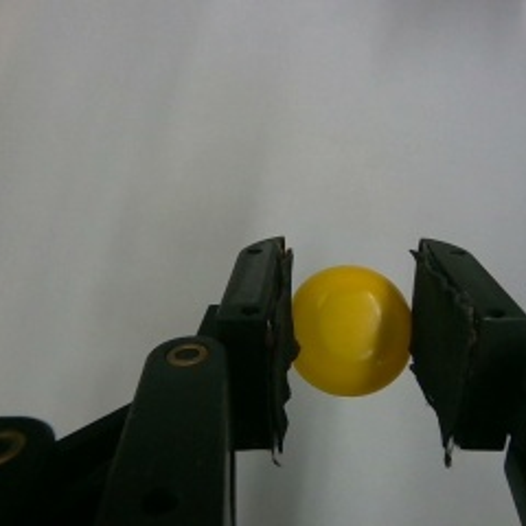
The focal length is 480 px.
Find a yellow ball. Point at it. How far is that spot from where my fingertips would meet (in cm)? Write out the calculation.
Where the fingertips would meet: at (347, 295), depth ≈ 11.4 cm
Yellow ball: at (349, 303), depth ≈ 8.8 cm
Ahead = object depth - fingertip depth = 8.8 - 11.4 = -2.6 cm
Right of the fingertips ≈ -0.2 cm
Down from the fingertips ≈ 0.0 cm
Total distance = √(ahead² + right² + down²) = √((-2.6)² + (-0.2)² + 0.0²) = 2.6 cm
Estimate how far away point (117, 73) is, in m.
0.235
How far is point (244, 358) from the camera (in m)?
0.073
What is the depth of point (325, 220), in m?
0.207
